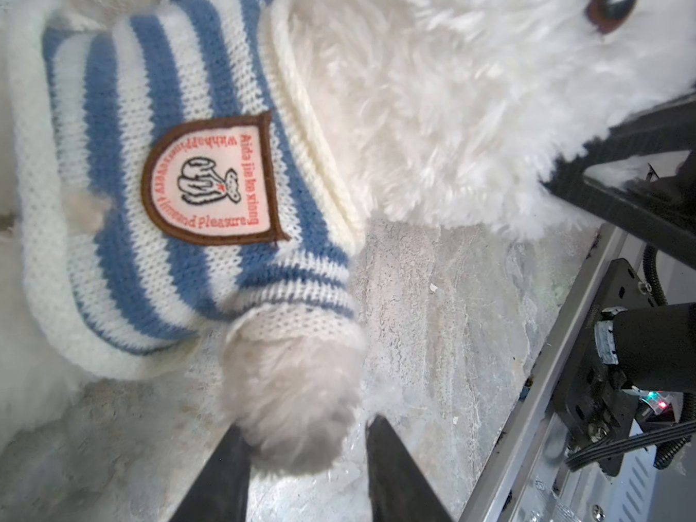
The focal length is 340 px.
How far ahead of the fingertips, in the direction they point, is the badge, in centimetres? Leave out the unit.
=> 3
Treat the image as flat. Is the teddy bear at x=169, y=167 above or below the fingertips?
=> above
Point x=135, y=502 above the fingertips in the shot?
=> no
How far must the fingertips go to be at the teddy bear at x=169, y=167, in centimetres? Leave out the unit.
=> 8
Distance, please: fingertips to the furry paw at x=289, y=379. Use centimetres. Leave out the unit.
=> 2
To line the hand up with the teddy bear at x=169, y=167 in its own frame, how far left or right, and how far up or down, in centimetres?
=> left: 4; up: 6
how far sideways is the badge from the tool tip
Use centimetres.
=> left: 3
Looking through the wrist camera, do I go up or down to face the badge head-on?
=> up
